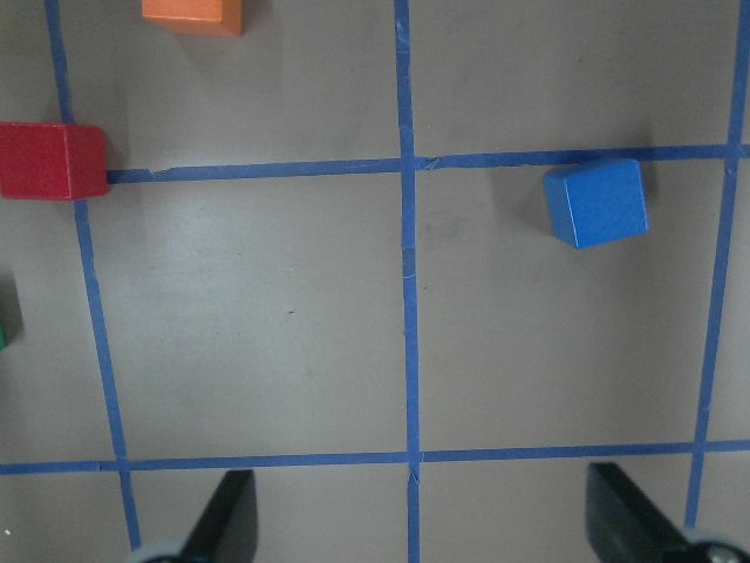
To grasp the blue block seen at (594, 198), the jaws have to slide right.
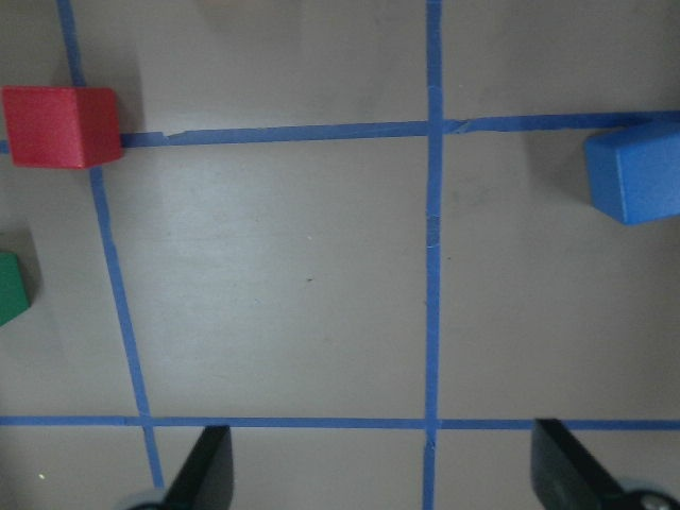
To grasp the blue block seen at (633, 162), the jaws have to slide right.
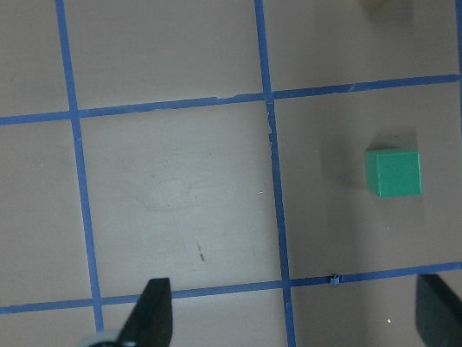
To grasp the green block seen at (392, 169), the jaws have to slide right.
